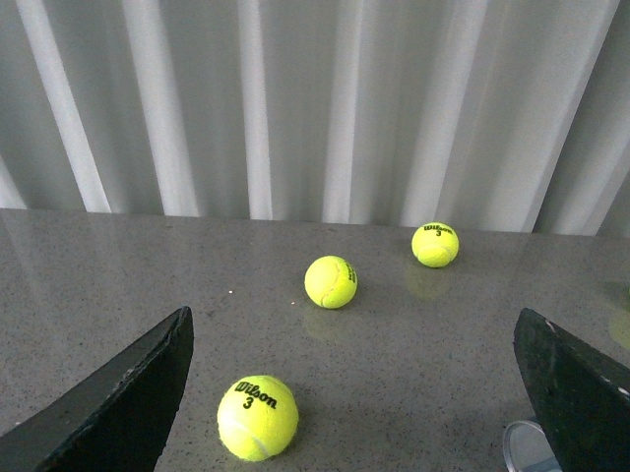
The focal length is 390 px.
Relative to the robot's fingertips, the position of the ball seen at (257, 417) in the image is lower.
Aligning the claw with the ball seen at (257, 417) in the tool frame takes 54 millimeters left and 209 millimeters down.
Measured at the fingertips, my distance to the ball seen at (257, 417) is 248 millimeters.
